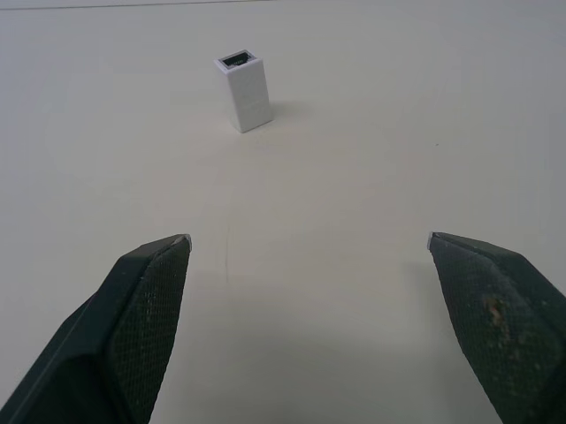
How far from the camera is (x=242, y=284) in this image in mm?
114

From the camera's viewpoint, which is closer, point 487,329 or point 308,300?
point 487,329

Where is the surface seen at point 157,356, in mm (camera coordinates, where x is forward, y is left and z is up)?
(74, 27, -31)

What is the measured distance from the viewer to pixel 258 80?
0.549 ft

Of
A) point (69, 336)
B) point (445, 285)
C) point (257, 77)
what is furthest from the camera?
point (257, 77)

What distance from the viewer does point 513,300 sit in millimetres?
64

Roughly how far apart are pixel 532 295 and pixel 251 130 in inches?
5.81

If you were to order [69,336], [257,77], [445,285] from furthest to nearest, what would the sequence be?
[257,77], [445,285], [69,336]

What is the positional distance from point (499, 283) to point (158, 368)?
0.073 m

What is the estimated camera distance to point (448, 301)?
0.088 meters

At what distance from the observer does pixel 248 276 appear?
0.118 metres

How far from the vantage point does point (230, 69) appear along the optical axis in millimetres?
159

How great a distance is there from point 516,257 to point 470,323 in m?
0.018

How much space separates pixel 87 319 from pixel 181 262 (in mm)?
34

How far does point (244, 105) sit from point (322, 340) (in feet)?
0.397

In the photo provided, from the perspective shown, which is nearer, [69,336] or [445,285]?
[69,336]

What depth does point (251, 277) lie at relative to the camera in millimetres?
117

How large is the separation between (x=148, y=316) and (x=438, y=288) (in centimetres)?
7.6

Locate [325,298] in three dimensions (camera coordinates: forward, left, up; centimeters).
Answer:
(10.7, -1.3, -2.6)

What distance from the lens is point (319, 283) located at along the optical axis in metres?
0.112

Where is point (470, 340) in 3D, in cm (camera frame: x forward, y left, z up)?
(7.7, -4.2, -2.8)

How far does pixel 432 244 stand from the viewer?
9.5 cm

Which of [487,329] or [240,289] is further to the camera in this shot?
[240,289]
